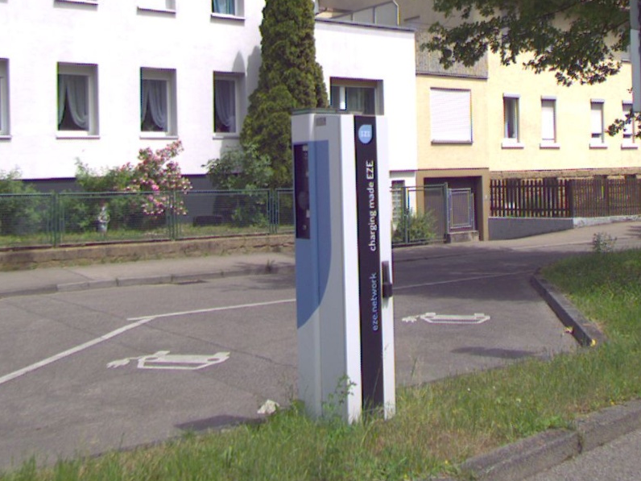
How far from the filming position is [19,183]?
52.5 feet

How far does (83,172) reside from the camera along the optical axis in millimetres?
16479

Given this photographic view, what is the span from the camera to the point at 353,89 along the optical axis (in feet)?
72.4

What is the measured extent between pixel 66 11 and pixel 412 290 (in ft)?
34.6

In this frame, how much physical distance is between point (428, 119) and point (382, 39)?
2.80 m

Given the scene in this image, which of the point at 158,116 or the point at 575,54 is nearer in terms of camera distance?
the point at 575,54

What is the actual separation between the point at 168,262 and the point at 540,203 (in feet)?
45.3

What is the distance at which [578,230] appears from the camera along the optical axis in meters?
22.7

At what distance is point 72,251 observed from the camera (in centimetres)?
1478

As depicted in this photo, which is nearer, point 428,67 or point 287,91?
point 287,91

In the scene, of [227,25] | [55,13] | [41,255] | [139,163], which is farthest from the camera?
[227,25]

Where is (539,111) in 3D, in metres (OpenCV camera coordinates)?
(7.42, -4.21, 26.94)

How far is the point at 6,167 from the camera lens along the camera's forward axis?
16707 millimetres

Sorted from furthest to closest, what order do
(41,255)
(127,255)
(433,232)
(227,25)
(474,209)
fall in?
(474,209), (433,232), (227,25), (127,255), (41,255)

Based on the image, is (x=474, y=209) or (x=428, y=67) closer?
(x=428, y=67)

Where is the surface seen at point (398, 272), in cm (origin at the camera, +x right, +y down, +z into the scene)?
(132, 52, 1386)

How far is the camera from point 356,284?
1246cm

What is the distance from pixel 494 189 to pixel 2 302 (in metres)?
17.1

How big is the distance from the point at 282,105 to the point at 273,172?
5.49 feet

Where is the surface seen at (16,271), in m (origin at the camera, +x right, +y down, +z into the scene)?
(-5.28, 0.51, 13.91)

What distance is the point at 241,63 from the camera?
65.3 feet

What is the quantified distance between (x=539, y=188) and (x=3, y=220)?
698 inches

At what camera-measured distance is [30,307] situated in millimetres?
10707
